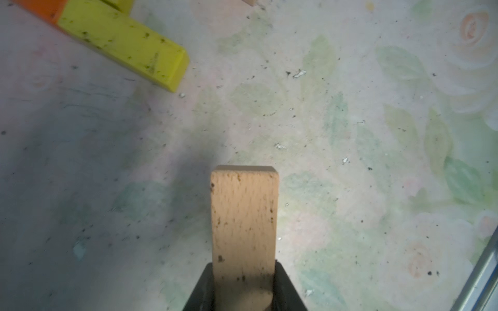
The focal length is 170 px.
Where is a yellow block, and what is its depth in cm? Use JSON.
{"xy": [96, 23], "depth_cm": 12.0}
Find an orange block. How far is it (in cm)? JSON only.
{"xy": [45, 12], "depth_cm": 11.9}
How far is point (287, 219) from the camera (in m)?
0.144
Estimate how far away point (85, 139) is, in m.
0.134
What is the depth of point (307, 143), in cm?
14.3
